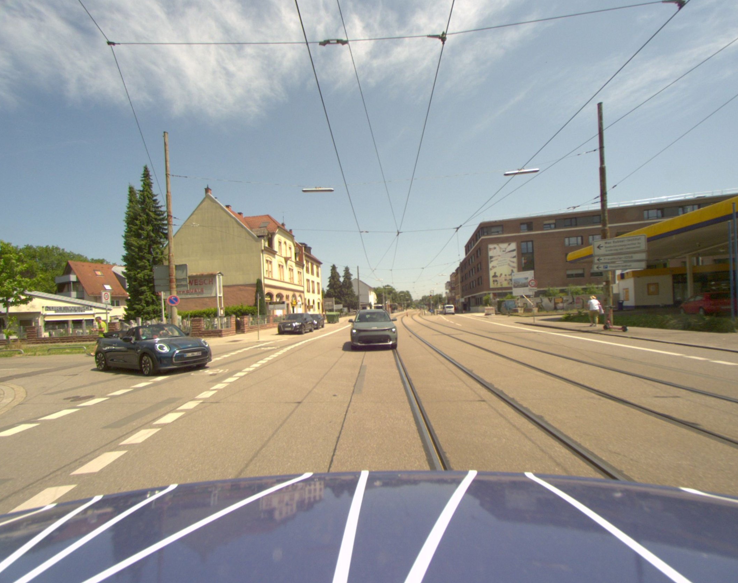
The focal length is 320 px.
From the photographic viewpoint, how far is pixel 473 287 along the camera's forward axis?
74.9 m

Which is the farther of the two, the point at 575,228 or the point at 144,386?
the point at 575,228

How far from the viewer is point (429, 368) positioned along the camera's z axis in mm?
8372

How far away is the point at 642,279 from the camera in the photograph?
28908mm

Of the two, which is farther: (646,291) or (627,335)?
(646,291)

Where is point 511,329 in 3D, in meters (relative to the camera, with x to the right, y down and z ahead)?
(8.66, 2.37, 19.36)

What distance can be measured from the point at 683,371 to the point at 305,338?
1762cm

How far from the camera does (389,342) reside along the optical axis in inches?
501

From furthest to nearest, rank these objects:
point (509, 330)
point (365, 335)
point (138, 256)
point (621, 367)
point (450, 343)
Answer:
point (138, 256)
point (509, 330)
point (450, 343)
point (365, 335)
point (621, 367)

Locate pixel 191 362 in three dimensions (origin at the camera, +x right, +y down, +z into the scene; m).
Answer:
(-5.01, 2.01, 8.83)

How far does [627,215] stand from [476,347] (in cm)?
6196

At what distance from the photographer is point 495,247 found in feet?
202

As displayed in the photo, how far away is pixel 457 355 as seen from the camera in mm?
10231

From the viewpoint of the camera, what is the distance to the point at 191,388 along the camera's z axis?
7.36 metres

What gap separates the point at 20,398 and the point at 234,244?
32588 mm

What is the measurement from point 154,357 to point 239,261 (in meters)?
31.3

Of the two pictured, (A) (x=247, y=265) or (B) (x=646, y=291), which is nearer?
(B) (x=646, y=291)

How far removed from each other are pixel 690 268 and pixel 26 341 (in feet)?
168

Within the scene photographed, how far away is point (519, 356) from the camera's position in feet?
31.5

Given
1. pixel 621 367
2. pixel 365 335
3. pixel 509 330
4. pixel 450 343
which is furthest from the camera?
pixel 509 330

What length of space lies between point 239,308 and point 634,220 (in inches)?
2556

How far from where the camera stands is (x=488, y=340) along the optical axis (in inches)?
559

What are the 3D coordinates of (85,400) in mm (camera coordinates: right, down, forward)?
(-5916, 2294, 6461)
